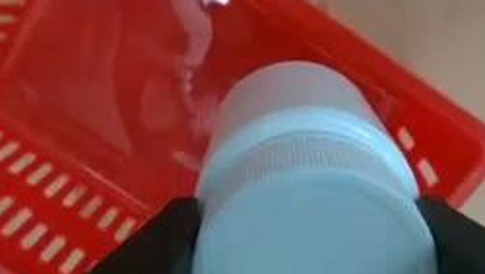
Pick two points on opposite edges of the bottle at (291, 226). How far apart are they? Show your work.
Real size ~ 3.1 cm
Edge pixels: (200, 226), (427, 226)
Size in pixels = 427 - 200 = 227 px
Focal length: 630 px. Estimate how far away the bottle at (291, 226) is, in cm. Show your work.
Depth = focal length * real size / size in pixels = 630 * 3.1 / 227 = 8.6 cm
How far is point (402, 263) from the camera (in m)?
0.088
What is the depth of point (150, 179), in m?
0.227
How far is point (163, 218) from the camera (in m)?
0.095
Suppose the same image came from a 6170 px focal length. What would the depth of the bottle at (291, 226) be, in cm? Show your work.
Depth = focal length * real size / size in pixels = 6170 * 3.1 / 227 = 84.3 cm
